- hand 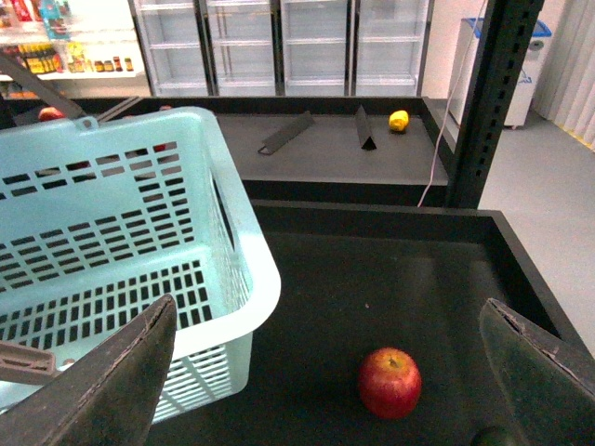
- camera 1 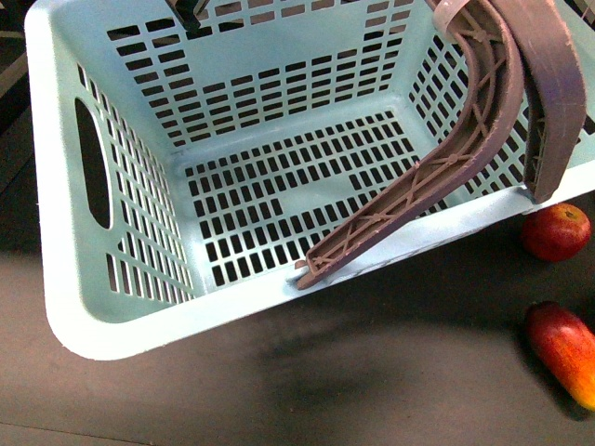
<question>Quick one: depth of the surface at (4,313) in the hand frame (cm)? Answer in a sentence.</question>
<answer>Along the camera's viewing axis, the surface at (4,313) in the hand frame is 44.1 centimeters out.</answer>
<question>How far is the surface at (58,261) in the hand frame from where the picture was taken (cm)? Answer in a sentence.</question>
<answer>The image puts the surface at (58,261) in the hand frame at a depth of 44.1 centimeters.</answer>
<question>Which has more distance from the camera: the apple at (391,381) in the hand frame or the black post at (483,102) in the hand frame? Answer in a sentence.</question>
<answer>Of the two, the black post at (483,102) in the hand frame and the apple at (391,381) in the hand frame, the farther is the black post.</answer>
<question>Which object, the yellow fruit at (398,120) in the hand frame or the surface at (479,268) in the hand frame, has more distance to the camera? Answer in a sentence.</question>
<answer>Between the yellow fruit at (398,120) in the hand frame and the surface at (479,268) in the hand frame, the object deeper in the scene is the yellow fruit at (398,120) in the hand frame.</answer>
